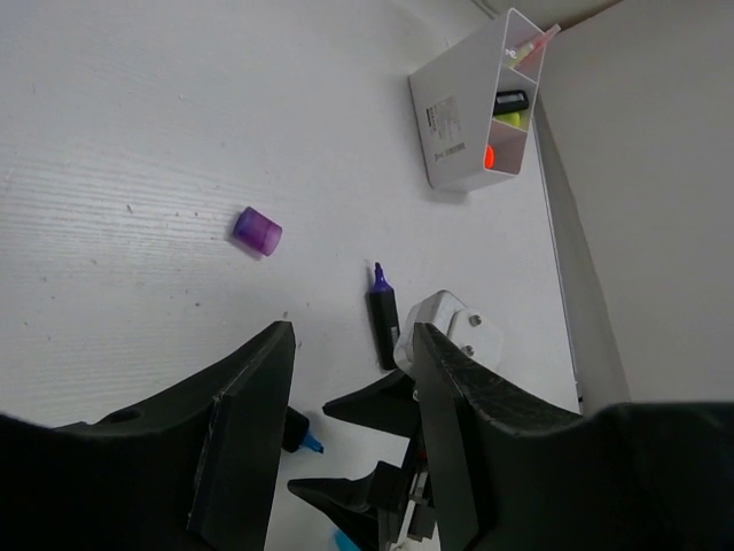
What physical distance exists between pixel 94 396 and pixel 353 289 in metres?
0.219

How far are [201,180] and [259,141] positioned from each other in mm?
67

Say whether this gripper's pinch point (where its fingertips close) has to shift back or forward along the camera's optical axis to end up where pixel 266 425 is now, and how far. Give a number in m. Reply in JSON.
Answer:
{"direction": "back", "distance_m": 0.038}

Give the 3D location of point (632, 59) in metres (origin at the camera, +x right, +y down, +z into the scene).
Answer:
(0.460, -0.390, 0.779)

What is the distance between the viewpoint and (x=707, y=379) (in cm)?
71.0

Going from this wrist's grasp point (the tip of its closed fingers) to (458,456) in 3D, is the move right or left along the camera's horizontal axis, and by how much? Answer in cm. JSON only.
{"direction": "right", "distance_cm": 2.1}

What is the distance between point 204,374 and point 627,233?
84.3 centimetres

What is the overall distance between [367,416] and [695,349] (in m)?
0.661

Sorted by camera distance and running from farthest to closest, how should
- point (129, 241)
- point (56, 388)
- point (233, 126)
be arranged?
point (233, 126) > point (129, 241) > point (56, 388)

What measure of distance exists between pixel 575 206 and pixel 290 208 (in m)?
0.646

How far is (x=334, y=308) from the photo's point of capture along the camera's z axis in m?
0.386

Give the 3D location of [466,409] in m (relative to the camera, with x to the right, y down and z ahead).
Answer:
(0.017, 0.022, 0.077)

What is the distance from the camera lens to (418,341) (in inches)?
5.27

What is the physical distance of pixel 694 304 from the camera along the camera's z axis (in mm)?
722

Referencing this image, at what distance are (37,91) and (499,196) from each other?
1.807ft

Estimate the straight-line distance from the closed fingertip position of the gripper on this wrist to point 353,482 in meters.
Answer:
0.144

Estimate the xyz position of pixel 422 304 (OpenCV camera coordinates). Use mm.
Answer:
(26, 11, 222)

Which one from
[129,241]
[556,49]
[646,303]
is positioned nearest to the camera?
[129,241]

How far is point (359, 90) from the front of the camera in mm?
462

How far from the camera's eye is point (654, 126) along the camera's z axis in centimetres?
75.7

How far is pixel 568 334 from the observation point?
0.753m

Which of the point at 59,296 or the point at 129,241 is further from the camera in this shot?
the point at 129,241

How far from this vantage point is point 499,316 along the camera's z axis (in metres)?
0.592

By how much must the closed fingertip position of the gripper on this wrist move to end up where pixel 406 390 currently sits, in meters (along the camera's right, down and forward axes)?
(0.029, 0.055, 0.143)

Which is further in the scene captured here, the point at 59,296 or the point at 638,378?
the point at 638,378

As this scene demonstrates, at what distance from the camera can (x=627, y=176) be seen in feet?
2.560

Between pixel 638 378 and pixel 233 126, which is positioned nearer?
pixel 233 126
